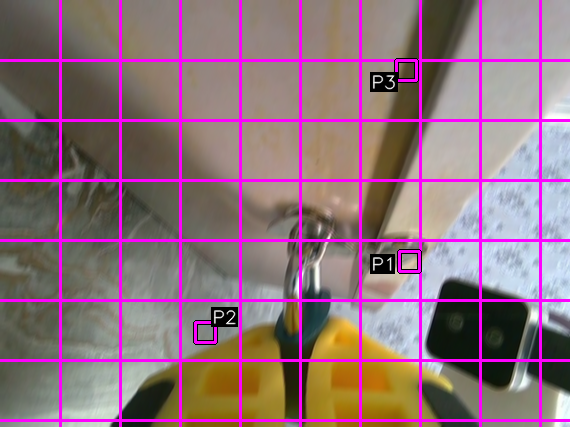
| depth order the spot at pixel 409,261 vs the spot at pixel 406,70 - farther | The spot at pixel 409,261. |
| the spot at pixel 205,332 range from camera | 7.0 inches. |
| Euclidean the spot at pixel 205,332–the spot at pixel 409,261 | 4.7 inches. |
